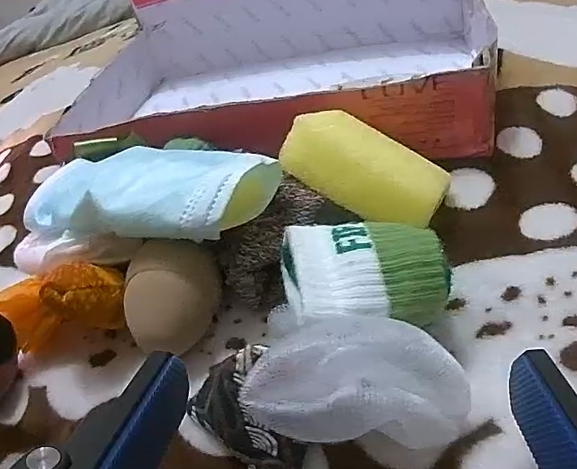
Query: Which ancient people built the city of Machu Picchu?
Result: The Inca
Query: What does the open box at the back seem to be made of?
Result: Cardboard
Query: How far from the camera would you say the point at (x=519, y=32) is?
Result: approx. 37.9 cm
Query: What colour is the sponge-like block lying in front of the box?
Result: It is yellow.
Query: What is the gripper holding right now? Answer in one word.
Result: Nothing
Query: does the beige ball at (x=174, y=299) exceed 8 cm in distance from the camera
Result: yes
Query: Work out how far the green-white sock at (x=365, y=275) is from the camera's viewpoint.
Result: approx. 14.9 cm
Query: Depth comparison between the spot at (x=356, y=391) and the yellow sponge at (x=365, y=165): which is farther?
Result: the yellow sponge
